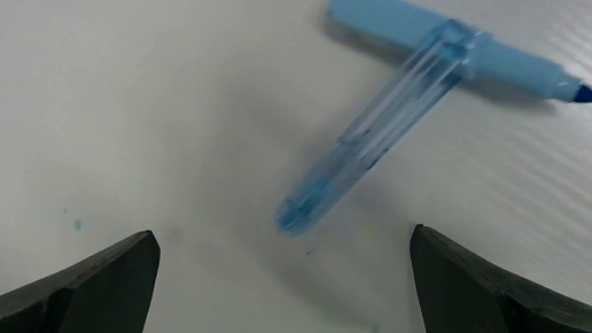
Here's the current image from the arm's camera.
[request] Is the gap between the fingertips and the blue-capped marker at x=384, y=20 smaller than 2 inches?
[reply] No
